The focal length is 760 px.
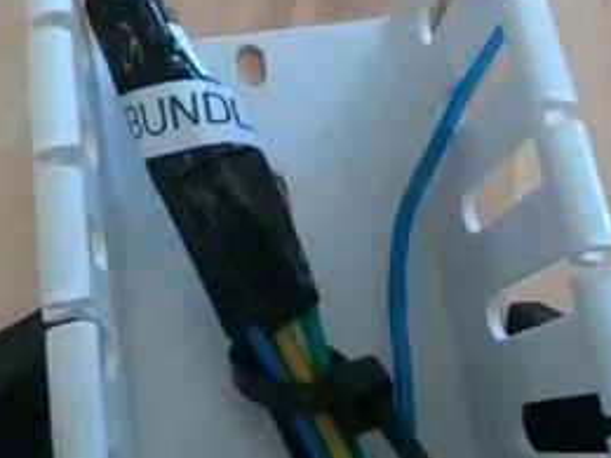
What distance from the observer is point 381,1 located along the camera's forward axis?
134mm

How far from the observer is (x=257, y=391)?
101mm

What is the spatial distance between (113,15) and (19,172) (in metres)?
0.04

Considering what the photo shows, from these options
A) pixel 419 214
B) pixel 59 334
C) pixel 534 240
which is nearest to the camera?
pixel 59 334

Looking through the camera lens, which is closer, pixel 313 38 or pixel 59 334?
pixel 59 334

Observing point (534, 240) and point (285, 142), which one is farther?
point (285, 142)

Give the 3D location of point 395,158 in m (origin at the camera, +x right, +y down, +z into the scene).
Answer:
(0.014, -0.011, 0.123)

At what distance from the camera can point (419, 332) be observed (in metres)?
0.12

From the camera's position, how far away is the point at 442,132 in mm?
112

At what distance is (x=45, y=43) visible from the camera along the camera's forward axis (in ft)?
0.26

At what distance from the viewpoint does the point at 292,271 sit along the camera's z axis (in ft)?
0.32

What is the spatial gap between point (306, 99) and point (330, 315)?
36 millimetres

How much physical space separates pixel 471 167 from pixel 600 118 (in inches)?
1.55

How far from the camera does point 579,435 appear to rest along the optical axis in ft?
0.30

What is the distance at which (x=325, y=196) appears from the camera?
0.399ft

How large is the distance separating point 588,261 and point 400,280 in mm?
40

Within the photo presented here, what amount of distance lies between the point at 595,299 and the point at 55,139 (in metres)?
0.06

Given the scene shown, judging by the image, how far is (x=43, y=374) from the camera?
0.286 feet

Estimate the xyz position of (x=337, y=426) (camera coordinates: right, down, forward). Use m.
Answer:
(0.004, 0.025, 0.100)

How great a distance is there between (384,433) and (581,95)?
0.07 metres

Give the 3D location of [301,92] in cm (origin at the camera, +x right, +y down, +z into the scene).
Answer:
(-0.1, -2.2, 12.5)

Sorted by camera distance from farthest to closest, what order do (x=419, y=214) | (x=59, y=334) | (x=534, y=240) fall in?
1. (x=419, y=214)
2. (x=534, y=240)
3. (x=59, y=334)

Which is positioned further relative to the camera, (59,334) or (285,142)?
(285,142)
